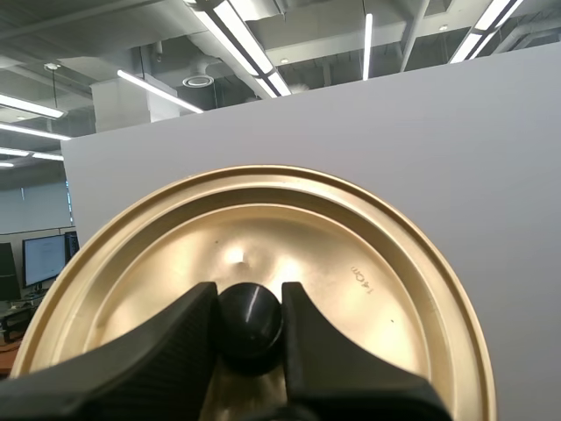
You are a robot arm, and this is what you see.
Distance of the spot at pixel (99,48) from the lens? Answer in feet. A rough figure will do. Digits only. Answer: 11
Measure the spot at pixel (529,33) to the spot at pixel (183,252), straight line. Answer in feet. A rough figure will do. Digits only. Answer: 15
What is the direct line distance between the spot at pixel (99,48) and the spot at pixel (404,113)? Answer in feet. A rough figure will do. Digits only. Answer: 12
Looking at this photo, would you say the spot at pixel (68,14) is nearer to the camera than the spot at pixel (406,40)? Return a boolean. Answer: true
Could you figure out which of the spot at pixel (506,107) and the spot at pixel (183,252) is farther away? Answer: spot at pixel (506,107)
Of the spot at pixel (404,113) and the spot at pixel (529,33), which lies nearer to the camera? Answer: spot at pixel (404,113)
